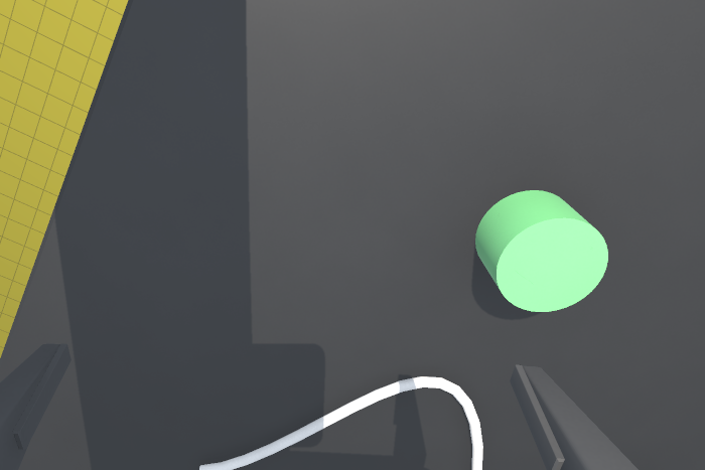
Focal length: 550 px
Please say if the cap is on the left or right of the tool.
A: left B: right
B: right
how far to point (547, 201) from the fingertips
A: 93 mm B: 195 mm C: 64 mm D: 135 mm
D: 135 mm
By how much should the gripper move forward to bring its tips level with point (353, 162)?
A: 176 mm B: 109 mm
B: 109 mm
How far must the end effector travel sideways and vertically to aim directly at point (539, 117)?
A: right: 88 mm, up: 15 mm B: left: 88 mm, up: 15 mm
A: right: 88 mm, up: 15 mm
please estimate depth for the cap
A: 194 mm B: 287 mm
A: 194 mm
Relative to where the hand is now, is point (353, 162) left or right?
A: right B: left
A: right
